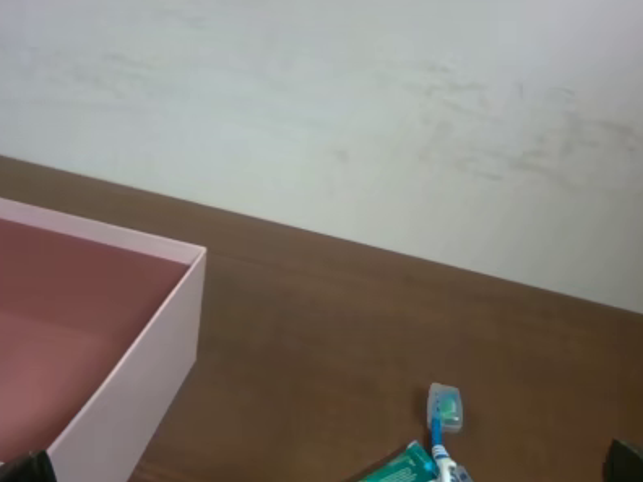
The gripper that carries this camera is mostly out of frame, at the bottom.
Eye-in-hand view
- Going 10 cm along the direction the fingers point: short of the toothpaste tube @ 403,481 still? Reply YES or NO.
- YES
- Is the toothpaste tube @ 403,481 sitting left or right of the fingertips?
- right
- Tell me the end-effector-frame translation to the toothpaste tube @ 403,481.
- right: 5.4 cm, down: 16.1 cm and forward: 16.2 cm
